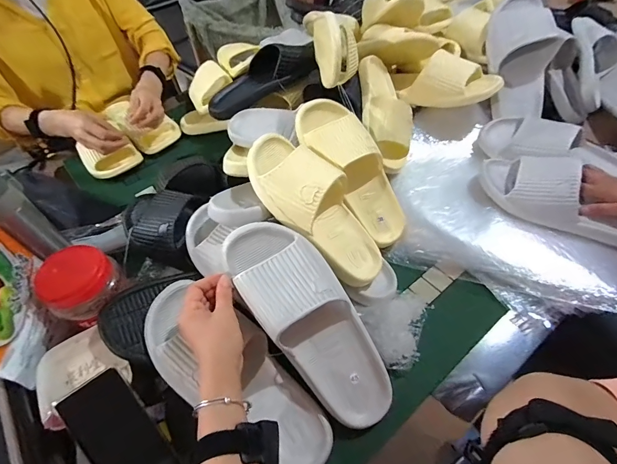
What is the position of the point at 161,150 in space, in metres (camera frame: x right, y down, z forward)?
(-0.333, -0.185, 0.810)

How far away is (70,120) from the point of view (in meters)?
0.71

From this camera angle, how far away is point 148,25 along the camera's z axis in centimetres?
90.8

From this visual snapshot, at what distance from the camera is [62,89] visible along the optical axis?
2.901ft

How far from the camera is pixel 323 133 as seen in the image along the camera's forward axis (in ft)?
1.75

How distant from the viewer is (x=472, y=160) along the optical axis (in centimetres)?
65.4

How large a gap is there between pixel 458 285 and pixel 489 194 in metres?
0.17

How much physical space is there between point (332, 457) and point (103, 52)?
3.405 ft

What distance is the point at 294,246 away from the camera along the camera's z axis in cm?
43.8

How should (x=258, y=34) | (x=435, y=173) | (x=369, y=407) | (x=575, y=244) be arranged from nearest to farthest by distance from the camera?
(x=369, y=407) → (x=575, y=244) → (x=435, y=173) → (x=258, y=34)

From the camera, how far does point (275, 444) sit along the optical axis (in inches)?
14.54

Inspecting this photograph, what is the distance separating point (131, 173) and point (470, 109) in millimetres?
739

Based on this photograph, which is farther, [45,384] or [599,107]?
[599,107]

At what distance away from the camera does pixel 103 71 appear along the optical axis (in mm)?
921

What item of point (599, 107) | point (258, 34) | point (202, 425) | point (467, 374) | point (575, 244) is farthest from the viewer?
point (258, 34)

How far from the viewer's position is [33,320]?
1.494 feet

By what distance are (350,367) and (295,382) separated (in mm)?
74

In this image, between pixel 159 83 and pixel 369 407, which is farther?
pixel 159 83

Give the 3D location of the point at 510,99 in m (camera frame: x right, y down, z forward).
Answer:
(0.397, -0.259, 0.691)

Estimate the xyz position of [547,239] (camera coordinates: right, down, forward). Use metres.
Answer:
(0.369, 0.012, 0.534)

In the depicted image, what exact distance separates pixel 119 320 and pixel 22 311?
0.384 feet

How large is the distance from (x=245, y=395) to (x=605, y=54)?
995 millimetres

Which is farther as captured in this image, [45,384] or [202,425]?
[45,384]
